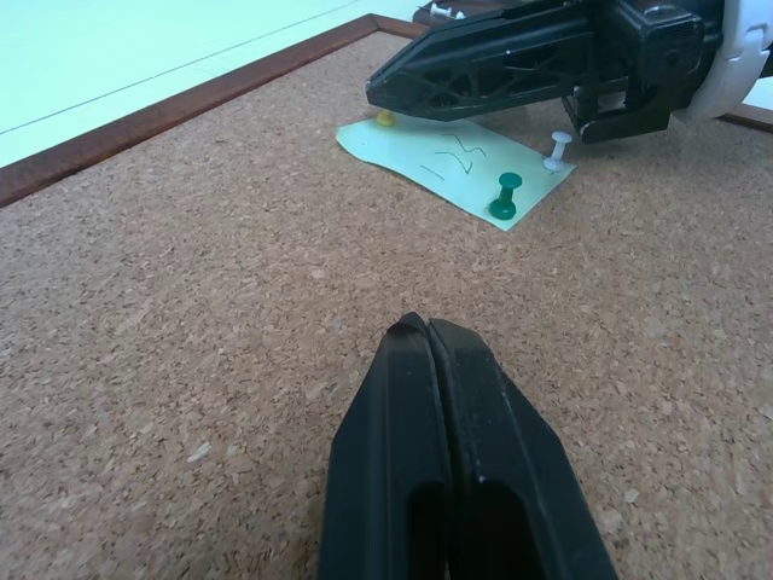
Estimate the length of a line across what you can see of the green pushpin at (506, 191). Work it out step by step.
Real span ≈ 1.5 cm
Edge pixels: (500, 219), (511, 172)
Span in the image = √((511 - 500)² + (219 - 172)²) = 48 px
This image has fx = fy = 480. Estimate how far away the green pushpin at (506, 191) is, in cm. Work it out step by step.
Distance from the camera = focal length · real span / span in the image = 480 · 1.5 / 48 = 15.0 cm
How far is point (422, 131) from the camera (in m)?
0.19
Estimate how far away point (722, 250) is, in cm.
14.3
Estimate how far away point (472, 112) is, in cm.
17.2
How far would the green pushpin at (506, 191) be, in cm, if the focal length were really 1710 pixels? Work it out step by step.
Distance from the camera = focal length · real span / span in the image = 1710 · 1.5 / 48 = 53.4 cm
